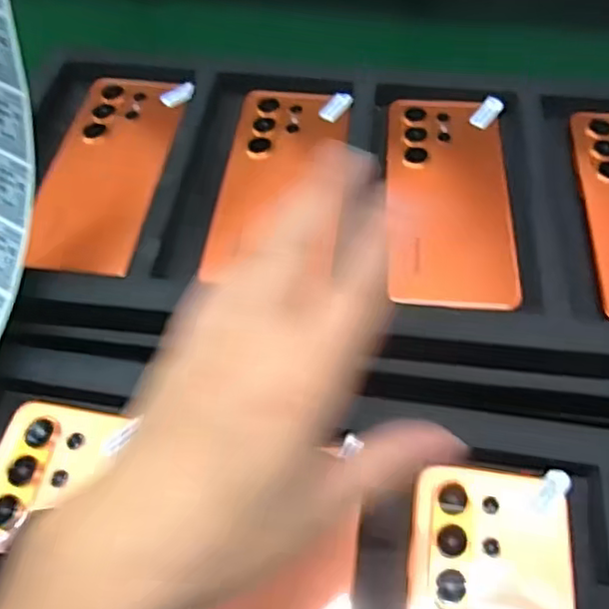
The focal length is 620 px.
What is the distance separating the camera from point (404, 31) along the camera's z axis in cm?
103.5

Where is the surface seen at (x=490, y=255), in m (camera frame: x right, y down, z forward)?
(0.112, -0.032, 0.362)

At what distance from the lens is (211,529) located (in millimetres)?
188

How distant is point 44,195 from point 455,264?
0.268m

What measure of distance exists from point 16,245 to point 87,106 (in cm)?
15.7

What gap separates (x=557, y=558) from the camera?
0.312 meters

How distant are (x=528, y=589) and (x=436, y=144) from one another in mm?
267

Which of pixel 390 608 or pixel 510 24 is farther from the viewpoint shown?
pixel 510 24

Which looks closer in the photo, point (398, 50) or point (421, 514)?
point (421, 514)

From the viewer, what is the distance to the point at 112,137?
42.9cm

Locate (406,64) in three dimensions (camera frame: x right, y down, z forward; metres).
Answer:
(0.184, -0.432, 1.045)

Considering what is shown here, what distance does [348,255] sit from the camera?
7.81 inches

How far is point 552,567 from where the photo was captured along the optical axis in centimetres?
31.0

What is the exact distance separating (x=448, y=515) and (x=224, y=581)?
0.163 m

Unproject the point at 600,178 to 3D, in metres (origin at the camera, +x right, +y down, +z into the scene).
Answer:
(0.195, -0.085, 0.387)

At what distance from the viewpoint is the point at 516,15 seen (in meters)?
0.962

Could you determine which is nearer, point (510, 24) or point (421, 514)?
point (421, 514)

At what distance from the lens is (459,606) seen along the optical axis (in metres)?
0.303

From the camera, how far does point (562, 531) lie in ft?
1.040

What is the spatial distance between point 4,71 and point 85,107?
0.171 m

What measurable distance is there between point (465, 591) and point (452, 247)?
7.15 inches
